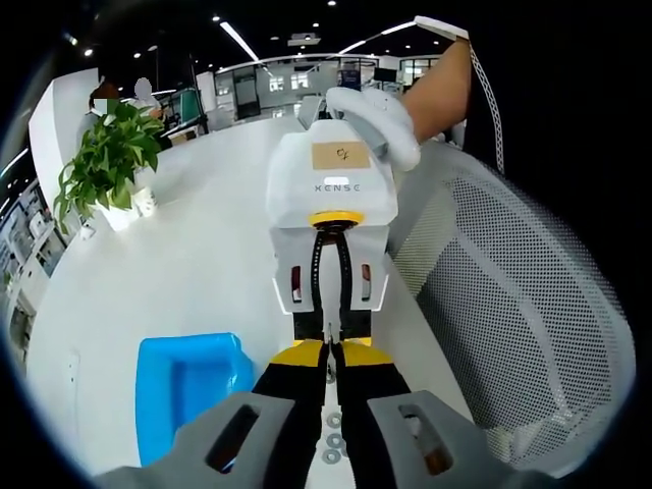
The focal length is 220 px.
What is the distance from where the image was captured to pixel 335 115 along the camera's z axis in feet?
0.349

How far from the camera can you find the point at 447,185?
9.38 inches

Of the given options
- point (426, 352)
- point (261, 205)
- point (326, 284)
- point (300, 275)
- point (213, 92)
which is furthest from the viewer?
point (213, 92)

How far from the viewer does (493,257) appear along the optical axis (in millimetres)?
184

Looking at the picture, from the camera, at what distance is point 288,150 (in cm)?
9.7

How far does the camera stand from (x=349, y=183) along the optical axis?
8.8cm

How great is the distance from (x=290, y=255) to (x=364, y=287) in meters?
0.058

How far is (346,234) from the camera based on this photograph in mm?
151

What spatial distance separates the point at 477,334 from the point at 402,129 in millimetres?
219

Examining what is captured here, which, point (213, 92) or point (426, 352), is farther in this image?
point (213, 92)

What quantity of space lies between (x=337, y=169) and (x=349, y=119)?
0.035 metres

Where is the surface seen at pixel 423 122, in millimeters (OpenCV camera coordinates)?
(106, -139, 198)

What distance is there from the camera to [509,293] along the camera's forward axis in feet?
0.518

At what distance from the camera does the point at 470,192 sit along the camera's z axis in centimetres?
21.1

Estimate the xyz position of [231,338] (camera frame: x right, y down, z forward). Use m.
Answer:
(-0.082, 0.078, 0.154)

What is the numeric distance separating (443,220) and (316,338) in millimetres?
215

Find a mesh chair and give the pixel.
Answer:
(510, 305)

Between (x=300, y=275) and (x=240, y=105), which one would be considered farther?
(x=240, y=105)
